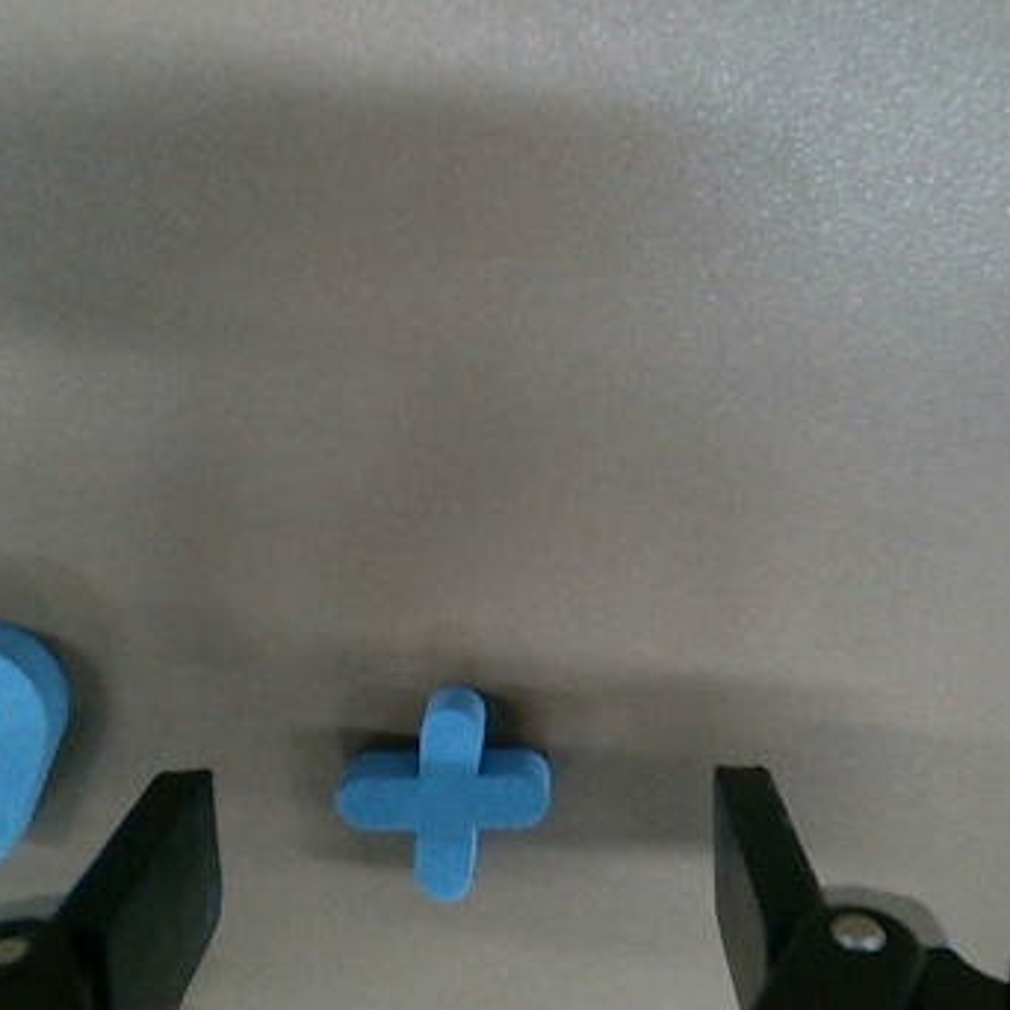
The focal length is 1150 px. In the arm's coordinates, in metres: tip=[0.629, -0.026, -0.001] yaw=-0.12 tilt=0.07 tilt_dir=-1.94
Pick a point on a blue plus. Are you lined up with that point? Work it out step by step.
Blue plus: at (450, 792)
Going straight down, the gripper lands at: (462, 816)
Error right in the picture ≈ -0.001 m
Error up in the picture ≈ 0.005 m
Picture right, in the arm's axes = (cos(yaw), sin(yaw)) = (cos(-0.12), sin(-0.12)) = (0.993, -0.120)
Picture up, in the arm's axes = (-sin(yaw), cos(yaw)) = (0.120, 0.993)
Move = error right × picture right + error up × picture up = -0.001 × (0.993, -0.120) + 0.005 × (0.120, 0.993) = (0.000, 0.005) m
Target = tip + move = (0.629, -0.026) + (0.000, 0.005) = (0.629, -0.021) m
Length of the move = √(0.000² + 0.005²) = 0.005 m
Lined up (within 0.02 m)? 0.005 < 0.02, so yes
